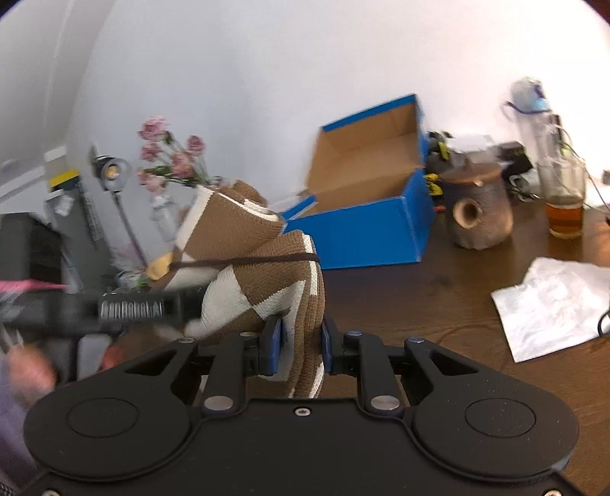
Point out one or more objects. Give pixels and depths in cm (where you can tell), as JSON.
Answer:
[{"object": "log-shaped holder", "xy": [480, 214], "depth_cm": 32.0}, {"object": "cord", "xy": [280, 258]}, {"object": "crumpled white sheet", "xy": [553, 305]}, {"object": "lamp", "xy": [113, 172], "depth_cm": 120.1}, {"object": "open blue cardboard box", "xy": [370, 229], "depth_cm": 40.4}, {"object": "brown wooden table", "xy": [439, 305], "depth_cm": 27.5}]

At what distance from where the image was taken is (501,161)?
0.501 meters

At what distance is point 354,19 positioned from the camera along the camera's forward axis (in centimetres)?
54.8

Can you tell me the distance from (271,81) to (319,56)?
184 mm

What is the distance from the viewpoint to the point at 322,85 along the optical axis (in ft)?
2.298

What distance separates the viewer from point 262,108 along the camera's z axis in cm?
83.5

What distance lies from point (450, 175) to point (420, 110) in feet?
1.043

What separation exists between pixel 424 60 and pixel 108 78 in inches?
70.95

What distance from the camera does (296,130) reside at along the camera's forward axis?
2.676 ft

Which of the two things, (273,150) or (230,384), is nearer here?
(230,384)

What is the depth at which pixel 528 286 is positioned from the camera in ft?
0.732

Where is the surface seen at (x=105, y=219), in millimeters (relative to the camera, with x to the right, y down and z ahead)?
(-1731, -293, 2056)

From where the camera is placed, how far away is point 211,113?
3.123 ft

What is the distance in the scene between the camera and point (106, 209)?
1958mm

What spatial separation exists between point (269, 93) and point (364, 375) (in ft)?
2.989

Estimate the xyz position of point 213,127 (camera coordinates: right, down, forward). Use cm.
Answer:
(-33.9, -48.0, 97.9)

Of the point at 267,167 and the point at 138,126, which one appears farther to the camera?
the point at 138,126

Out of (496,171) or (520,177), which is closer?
(496,171)
